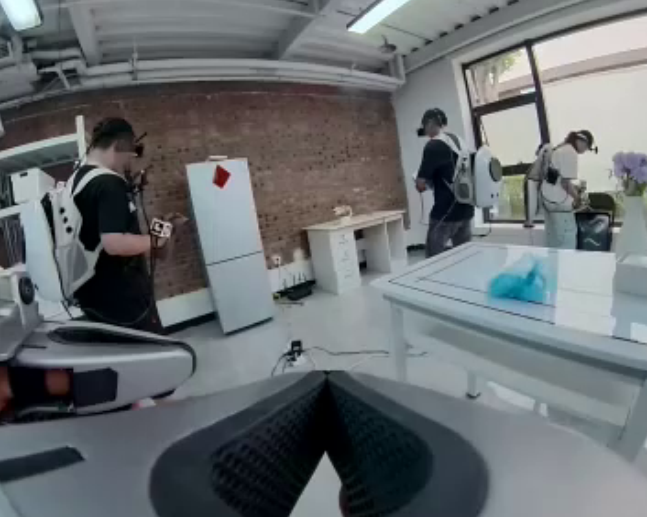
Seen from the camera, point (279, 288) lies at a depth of 321 centimeters.
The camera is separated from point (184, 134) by 251 centimeters.
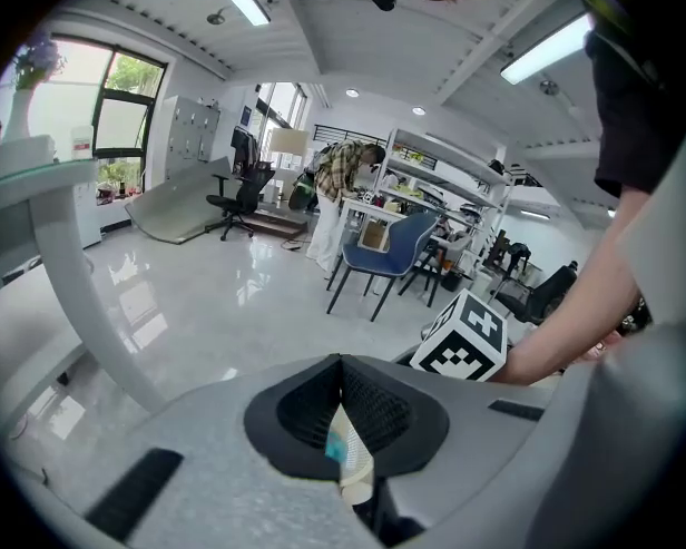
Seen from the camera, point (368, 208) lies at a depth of 128 centimeters.
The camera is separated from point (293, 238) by 241 centimeters.
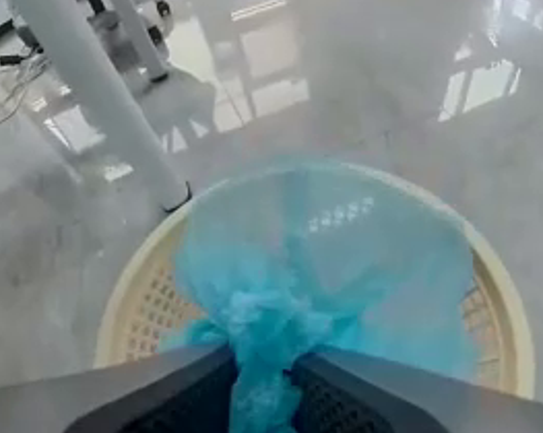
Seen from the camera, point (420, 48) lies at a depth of 73 centimeters.
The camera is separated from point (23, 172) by 76 centimeters.
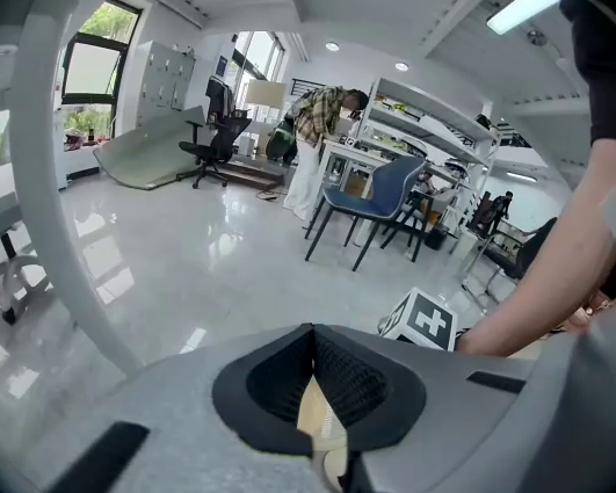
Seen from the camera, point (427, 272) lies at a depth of 147 centimeters.
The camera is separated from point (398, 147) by 188 centimeters.
